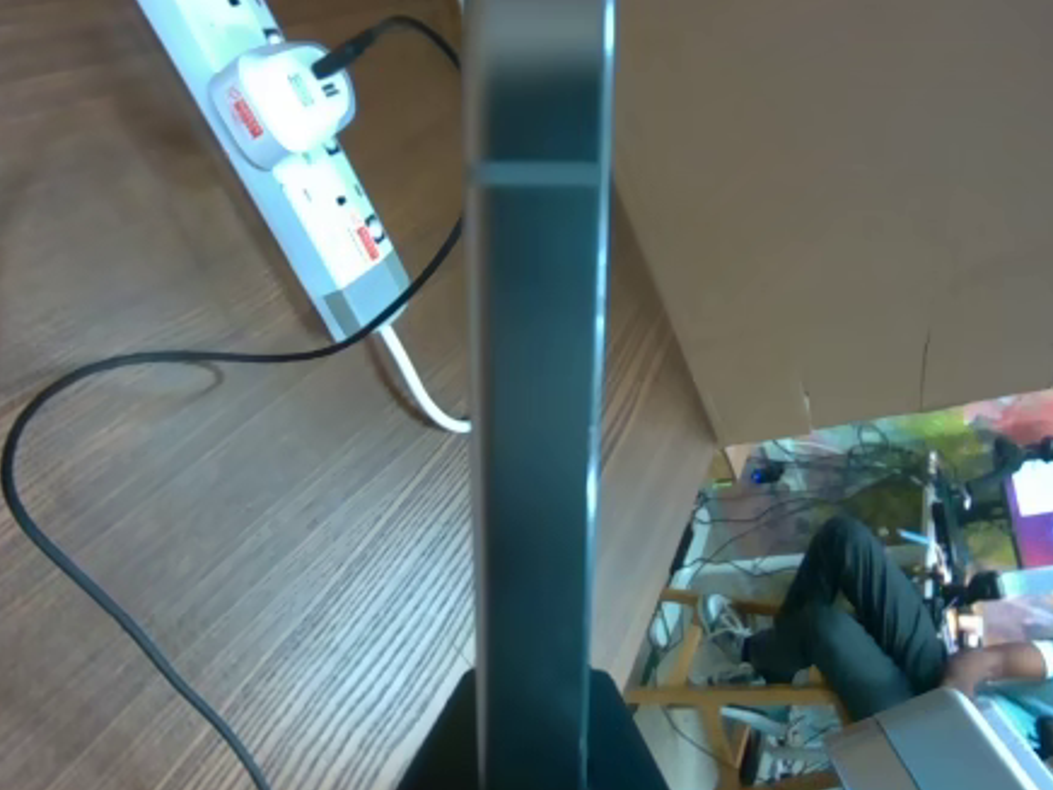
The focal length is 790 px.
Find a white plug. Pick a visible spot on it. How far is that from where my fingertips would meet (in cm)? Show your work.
Where the fingertips would meet: at (531, 710), depth ≈ 9.5 cm
White plug: at (283, 107), depth ≈ 37.0 cm
Ahead = object depth - fingertip depth = 37.0 - 9.5 = 27.5 cm
Right of the fingertips ≈ -12.0 cm
Down from the fingertips ≈ -18.8 cm
Distance = √(ahead² + right² + down²) = √(27.5² + (-12.0)² + (-18.8)²) = 35.4 cm
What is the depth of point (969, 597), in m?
2.113
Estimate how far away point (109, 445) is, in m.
0.333
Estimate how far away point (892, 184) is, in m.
0.673
